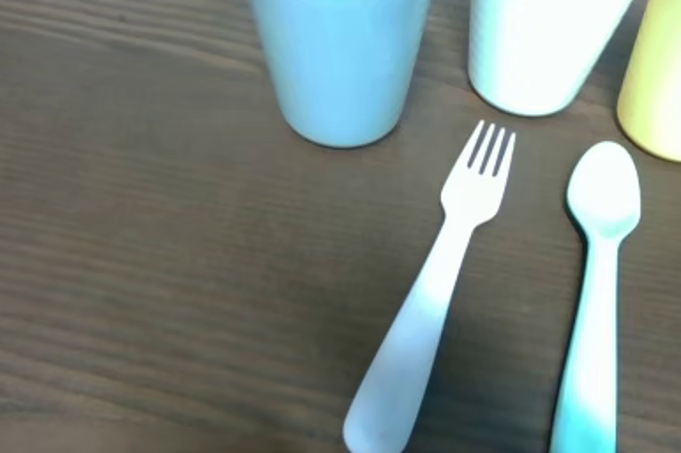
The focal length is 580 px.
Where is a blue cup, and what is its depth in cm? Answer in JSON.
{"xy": [337, 29], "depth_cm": 19.9}
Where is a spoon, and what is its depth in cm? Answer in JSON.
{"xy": [604, 194], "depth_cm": 25.3}
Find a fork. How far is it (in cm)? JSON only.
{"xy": [380, 418], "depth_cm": 19.4}
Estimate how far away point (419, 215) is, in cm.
24.7
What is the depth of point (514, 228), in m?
0.25
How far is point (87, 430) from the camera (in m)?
0.18
